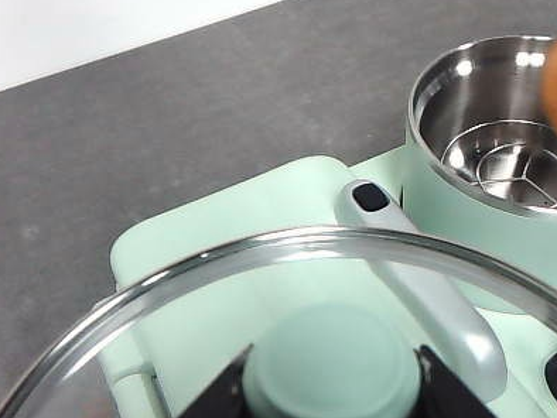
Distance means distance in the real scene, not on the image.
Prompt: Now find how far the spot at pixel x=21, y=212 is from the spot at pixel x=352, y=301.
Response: They're about 32.1 centimeters apart.

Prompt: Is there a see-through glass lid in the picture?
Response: Yes, a clear glass lid with a metal rim is in the foreground.

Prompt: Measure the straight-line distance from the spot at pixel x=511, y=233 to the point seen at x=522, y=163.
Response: roughly 10.8 centimeters

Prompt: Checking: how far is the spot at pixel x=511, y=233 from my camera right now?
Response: Somewhere near 33.8 centimeters.

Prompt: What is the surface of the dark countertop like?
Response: Faintly mottled grey

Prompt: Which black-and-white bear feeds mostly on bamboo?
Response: The giant panda

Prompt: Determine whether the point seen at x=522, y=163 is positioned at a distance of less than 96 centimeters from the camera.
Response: yes

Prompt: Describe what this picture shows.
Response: A glass lid with a pale green knob is in front of a mint-green appliance with a light-coloured handle and a shiny metal-lined pot, all on a dark grey surface.

